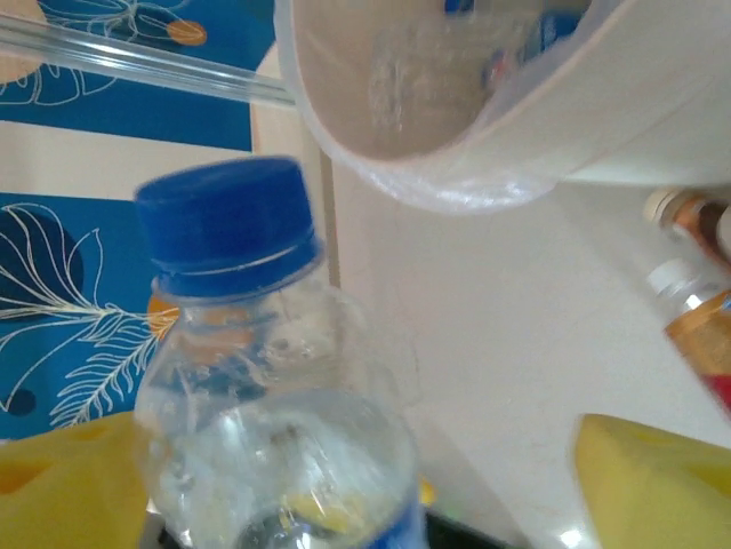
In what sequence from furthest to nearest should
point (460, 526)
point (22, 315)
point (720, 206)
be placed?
point (22, 315) → point (460, 526) → point (720, 206)

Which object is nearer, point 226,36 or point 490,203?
point 490,203

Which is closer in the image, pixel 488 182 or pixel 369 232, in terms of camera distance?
pixel 488 182

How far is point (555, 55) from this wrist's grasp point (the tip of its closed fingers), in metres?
0.114

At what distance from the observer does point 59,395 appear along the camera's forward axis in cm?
63.6

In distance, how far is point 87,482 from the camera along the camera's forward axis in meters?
0.071

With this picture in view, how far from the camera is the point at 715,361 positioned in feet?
0.960

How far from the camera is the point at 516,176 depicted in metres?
0.177

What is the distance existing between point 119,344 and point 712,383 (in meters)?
0.723

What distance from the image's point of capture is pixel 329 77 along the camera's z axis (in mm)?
271

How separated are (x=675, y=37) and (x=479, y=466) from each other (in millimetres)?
524

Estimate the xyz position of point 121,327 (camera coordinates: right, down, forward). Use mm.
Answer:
(-374, 82, 691)

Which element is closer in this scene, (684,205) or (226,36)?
(684,205)

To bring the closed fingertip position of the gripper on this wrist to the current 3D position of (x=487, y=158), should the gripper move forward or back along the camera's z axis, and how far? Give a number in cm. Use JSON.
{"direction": "forward", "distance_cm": 6.4}

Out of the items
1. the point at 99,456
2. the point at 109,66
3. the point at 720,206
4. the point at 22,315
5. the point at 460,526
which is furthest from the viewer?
the point at 109,66

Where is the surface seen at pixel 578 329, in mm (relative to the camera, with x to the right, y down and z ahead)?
(210, 54, 435)

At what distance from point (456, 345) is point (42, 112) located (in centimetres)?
69.7

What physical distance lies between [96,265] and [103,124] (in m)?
0.230

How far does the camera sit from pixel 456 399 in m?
0.578

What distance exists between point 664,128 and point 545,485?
414 millimetres

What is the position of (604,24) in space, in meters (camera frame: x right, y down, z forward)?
(0.061, -0.063, 0.113)

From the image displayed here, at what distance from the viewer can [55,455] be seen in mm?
71

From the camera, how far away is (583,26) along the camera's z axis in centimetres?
11.9

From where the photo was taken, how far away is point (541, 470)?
471 millimetres

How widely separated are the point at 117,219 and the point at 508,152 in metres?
0.709

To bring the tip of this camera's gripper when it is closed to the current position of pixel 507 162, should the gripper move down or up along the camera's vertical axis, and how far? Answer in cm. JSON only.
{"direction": "up", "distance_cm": 7.4}

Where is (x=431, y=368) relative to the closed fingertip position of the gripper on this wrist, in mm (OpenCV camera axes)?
(92, 96, 524)
